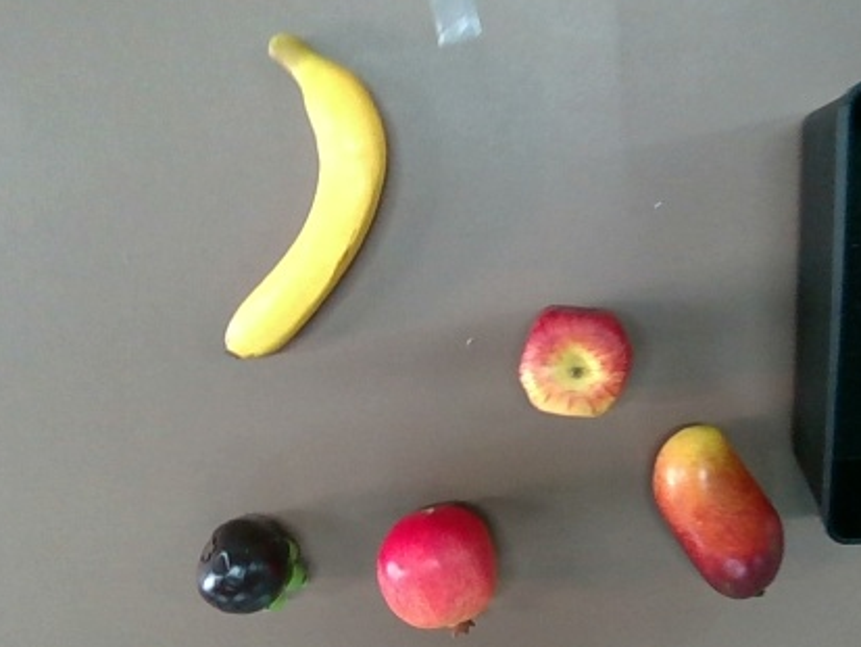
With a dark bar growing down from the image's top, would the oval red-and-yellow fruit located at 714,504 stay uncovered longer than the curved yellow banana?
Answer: yes
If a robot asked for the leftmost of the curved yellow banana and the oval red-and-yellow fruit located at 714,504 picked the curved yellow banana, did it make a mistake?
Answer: no
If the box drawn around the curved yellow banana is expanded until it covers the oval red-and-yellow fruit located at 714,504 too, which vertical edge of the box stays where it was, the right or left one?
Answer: left
